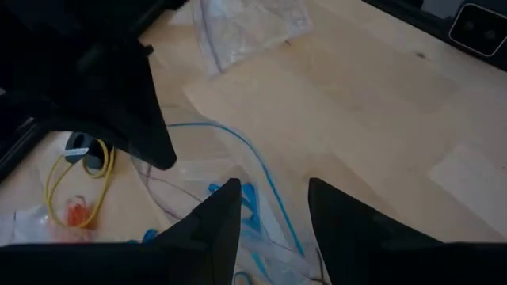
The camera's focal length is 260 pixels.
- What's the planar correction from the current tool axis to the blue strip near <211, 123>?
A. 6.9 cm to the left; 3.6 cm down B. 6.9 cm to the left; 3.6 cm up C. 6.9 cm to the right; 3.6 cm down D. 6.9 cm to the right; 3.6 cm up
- A. 6.9 cm to the left; 3.6 cm down
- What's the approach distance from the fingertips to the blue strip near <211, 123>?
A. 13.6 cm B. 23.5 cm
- B. 23.5 cm
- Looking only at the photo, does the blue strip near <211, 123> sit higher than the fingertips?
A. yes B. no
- A. yes
